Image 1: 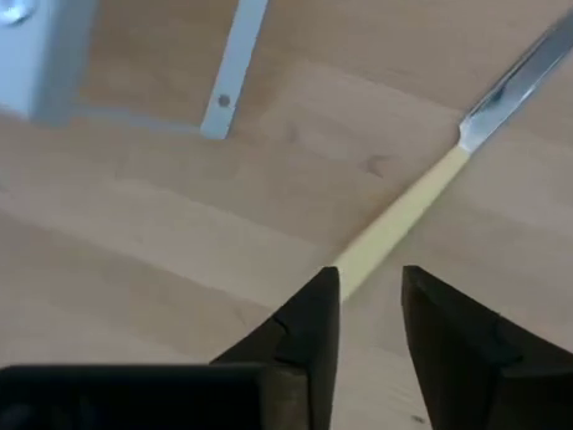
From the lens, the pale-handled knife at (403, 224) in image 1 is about 0.22 m away.
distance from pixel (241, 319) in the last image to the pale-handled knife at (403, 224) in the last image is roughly 0.11 m
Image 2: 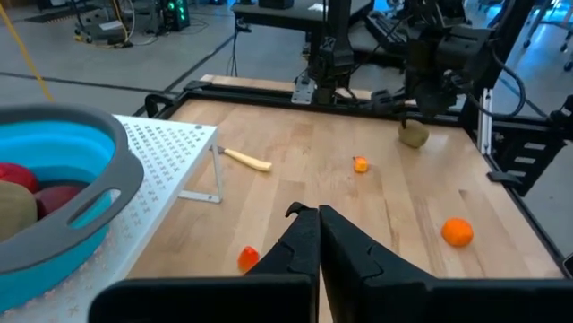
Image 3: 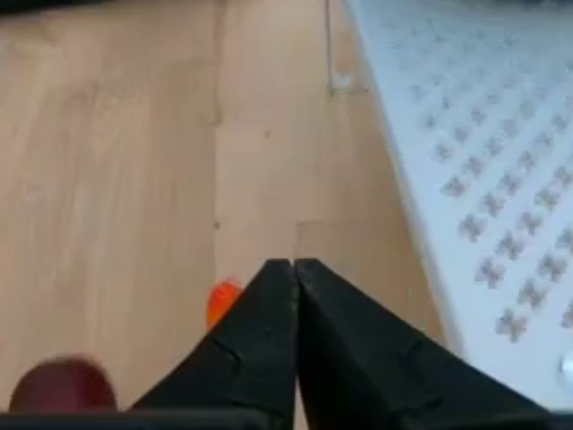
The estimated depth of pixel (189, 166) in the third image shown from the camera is 0.42 m.
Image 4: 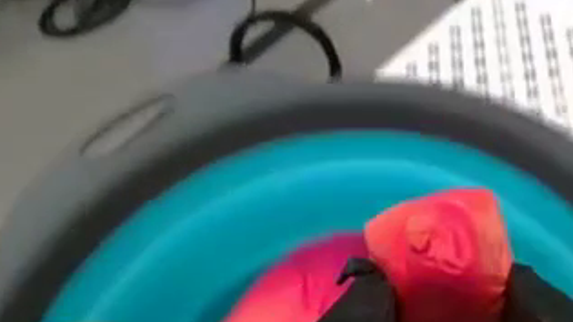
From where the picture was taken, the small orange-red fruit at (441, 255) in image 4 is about 0.09 m away.
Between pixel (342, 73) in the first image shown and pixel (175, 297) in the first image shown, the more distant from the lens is pixel (175, 297) in the first image shown.
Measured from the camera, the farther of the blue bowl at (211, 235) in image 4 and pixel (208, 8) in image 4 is pixel (208, 8) in image 4.
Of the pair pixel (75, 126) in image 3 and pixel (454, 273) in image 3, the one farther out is pixel (75, 126) in image 3.
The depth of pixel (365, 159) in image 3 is 0.41 m.
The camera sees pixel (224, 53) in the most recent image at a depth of 1.94 m.
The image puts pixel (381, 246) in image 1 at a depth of 0.23 m.
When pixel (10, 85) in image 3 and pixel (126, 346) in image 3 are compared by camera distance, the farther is pixel (10, 85) in image 3.
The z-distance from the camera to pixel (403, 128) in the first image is 0.22 m.
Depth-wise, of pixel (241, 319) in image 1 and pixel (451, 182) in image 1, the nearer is pixel (451, 182) in image 1.
